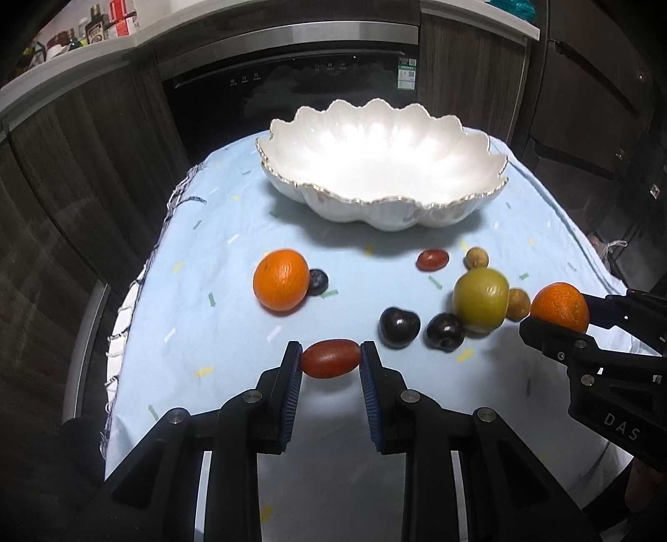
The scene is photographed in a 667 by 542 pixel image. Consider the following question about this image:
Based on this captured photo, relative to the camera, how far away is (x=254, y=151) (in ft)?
1.199

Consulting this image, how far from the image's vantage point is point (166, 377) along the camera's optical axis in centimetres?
16.3

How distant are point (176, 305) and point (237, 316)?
67mm

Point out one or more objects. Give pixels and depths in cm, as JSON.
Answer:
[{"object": "green apple", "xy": [480, 299], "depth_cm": 14.9}, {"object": "oven", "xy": [292, 84], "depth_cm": 43.2}, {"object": "white scalloped bowl", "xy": [480, 167], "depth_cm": 24.9}, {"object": "blueberry", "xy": [318, 282], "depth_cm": 20.0}, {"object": "light blue cloth", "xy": [234, 234], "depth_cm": 25.1}, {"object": "red oval tomato", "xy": [330, 359], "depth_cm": 11.0}]

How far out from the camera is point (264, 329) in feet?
0.616

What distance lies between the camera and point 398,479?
4.70 inches

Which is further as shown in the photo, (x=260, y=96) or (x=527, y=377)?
(x=260, y=96)

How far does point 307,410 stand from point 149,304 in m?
0.179

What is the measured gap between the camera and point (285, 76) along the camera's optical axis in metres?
0.412

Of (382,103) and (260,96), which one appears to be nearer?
(382,103)

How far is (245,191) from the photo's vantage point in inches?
11.65

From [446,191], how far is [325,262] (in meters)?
0.173

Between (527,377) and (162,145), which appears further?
(162,145)

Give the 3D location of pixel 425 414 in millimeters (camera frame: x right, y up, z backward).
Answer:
(29, -39, -65)

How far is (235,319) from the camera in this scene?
7.65 inches

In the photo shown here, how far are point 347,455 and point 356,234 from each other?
189 millimetres

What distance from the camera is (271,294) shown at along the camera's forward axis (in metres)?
0.176

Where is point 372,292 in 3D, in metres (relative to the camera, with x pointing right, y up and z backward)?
(0.034, -0.007, -0.203)
